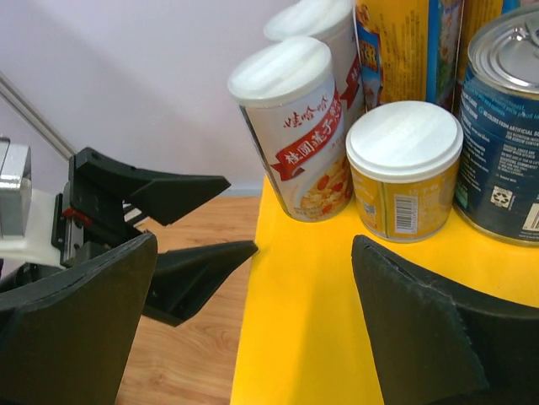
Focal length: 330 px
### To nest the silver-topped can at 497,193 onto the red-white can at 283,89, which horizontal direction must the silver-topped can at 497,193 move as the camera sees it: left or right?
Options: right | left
left

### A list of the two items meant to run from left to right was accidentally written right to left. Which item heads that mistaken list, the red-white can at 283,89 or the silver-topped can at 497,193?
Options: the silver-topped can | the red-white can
the silver-topped can

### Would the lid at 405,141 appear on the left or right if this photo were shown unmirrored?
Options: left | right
right

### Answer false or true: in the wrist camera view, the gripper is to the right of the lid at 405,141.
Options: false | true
false

